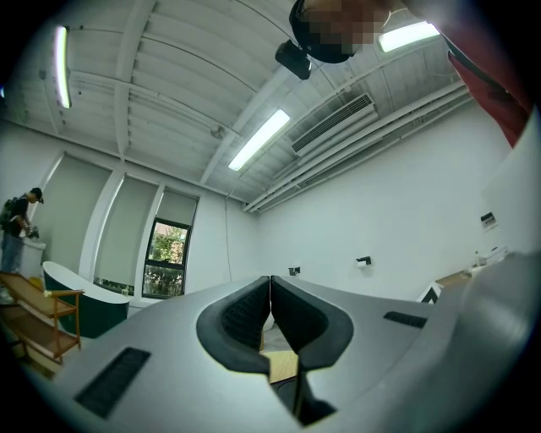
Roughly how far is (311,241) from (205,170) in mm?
2517

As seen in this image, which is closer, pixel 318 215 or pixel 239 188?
pixel 318 215

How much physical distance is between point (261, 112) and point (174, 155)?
1.913 metres

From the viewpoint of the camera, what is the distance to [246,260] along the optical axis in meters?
3.129

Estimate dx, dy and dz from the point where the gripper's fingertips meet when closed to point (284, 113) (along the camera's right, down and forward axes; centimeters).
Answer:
(15.8, -131.6, 120.6)

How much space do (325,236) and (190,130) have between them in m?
2.977

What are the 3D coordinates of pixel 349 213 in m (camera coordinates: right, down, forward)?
(1.292, -0.046, 1.906)

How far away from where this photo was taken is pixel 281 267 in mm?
2686

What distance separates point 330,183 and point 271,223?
67.43 inches

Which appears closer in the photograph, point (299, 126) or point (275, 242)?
point (299, 126)

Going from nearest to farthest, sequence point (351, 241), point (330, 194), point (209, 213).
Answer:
point (351, 241)
point (330, 194)
point (209, 213)

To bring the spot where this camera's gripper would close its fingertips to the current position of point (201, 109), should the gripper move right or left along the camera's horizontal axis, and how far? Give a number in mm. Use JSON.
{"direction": "left", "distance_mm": 1032}

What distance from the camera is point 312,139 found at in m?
1.749

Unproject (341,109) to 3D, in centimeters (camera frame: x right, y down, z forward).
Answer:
(98.2, -148.2, 132.2)

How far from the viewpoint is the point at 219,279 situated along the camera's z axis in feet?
8.422

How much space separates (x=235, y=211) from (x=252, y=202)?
0.588 meters

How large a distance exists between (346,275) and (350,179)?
1.614 meters

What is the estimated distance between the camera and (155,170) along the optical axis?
2237 millimetres

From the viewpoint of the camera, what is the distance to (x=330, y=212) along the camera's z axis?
2172 mm

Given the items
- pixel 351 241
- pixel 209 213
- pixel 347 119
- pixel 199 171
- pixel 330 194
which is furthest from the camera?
pixel 209 213

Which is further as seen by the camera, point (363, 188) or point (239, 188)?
point (239, 188)

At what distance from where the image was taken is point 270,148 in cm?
219.2

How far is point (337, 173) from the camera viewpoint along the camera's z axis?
2149 mm

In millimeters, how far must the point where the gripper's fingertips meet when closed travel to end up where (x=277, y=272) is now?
2873

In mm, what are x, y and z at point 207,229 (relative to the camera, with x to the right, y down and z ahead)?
(-1478, 310, 2786)

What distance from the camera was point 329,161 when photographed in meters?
1.965

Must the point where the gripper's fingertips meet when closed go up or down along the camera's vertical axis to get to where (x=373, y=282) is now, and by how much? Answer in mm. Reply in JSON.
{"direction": "down", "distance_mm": 876}
